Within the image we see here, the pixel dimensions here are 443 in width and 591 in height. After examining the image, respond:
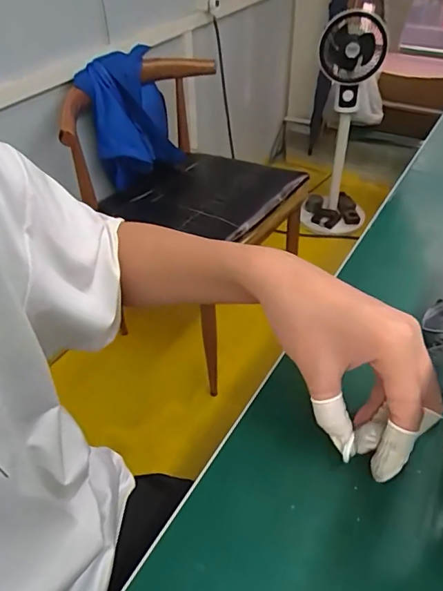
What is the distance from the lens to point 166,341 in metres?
1.51

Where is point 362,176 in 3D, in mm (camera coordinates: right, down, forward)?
(723, -610, 2382)

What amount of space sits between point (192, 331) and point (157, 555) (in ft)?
4.02

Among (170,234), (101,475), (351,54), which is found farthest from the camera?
(351,54)

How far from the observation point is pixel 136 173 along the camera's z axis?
1318mm

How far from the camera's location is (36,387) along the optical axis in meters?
0.36

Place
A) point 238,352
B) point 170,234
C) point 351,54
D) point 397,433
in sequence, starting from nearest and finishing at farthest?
point 397,433 → point 170,234 → point 238,352 → point 351,54

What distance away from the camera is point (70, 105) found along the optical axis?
3.473 ft

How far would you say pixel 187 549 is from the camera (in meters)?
0.28

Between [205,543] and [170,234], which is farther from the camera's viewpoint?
[170,234]

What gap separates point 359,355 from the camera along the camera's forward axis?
27.6cm

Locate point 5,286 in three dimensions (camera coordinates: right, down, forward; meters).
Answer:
(-0.136, -0.006, 0.293)

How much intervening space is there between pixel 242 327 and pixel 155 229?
3.287ft

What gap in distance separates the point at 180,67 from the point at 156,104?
128mm

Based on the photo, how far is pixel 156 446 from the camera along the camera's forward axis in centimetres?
130.7

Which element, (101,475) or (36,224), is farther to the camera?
(101,475)

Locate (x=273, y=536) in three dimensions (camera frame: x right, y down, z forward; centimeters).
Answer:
(3.2, 14.9, 28.7)

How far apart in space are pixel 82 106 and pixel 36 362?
35.66 inches

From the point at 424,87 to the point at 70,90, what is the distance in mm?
1552

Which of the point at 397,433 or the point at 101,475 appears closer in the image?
the point at 397,433

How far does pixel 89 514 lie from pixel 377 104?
204.0 centimetres

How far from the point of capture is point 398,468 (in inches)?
10.97

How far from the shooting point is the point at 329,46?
162.3cm
